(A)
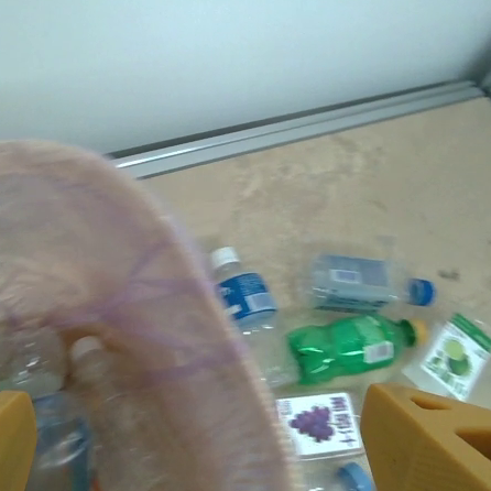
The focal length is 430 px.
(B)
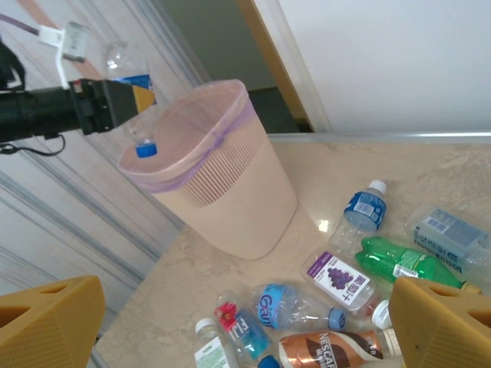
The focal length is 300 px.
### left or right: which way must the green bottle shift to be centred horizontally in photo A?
left

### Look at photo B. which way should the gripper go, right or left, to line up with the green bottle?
right

